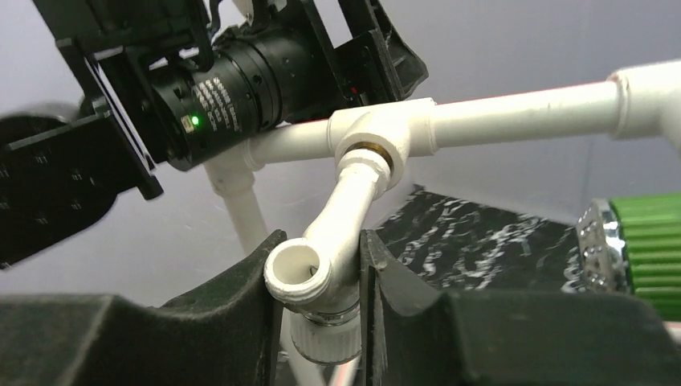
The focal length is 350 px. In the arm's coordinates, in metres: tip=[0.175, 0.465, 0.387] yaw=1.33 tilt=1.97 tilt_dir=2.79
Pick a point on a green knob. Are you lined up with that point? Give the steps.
Green knob: pixel (627, 227)
Where the gripper would land if lowered straight down: (322, 237)
Offset right in the image ≈ 0.092 m
Offset up in the image ≈ -0.046 m (as if seen from straight overhead; perspective puts the point's pixel above the landing spot)
Image right, in the arm's axes = (cos(yaw), sin(yaw)) = (cos(1.33), sin(1.33)) = (0.238, 0.971)
Image up, in the arm's axes = (-sin(yaw), cos(yaw)) = (-0.971, 0.238)
Move = offset right × image right + offset up × image up = 0.092 × (0.238, 0.971) + (-0.046) × (-0.971, 0.238) = (0.067, 0.078) m
New position = tip + move = (0.175, 0.465) + (0.067, 0.078) = (0.242, 0.543) m
Length of the move = √(0.067² + 0.078²) = 0.103 m
Lined up (within 0.02 m)? 0.103 ≥ 0.02, so no
